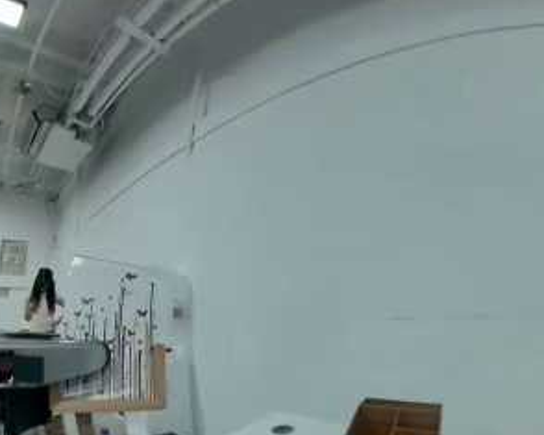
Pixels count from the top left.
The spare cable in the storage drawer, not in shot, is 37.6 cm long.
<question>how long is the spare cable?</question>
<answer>37.6 cm</answer>
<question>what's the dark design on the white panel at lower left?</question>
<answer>tall thin stems with butterfly shapes</answer>
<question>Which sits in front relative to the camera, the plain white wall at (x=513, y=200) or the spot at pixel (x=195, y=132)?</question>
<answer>The plain white wall at (x=513, y=200), I think.</answer>
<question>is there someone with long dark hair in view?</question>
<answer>yes, on the left</answer>
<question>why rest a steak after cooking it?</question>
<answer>so it keeps more of its juices</answer>
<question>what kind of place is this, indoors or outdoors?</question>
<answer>indoors, a room with exposed ceiling pipes</answer>
